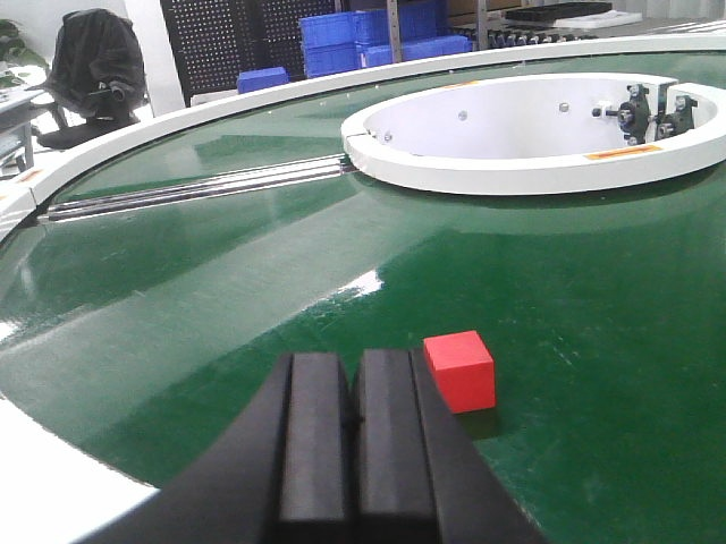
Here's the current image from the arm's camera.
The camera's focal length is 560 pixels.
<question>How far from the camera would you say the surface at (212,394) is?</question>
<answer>From the lens, the surface at (212,394) is about 0.397 m away.</answer>
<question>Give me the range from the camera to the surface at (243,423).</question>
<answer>The surface at (243,423) has a depth from the camera of 0.095 m.</answer>
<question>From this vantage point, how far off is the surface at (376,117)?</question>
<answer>The camera's distance to the surface at (376,117) comes out to 1.084 m.</answer>
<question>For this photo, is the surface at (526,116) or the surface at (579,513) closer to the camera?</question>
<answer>Looking at the surface at (526,116) and the surface at (579,513), the camera sits closer to the surface at (579,513).</answer>
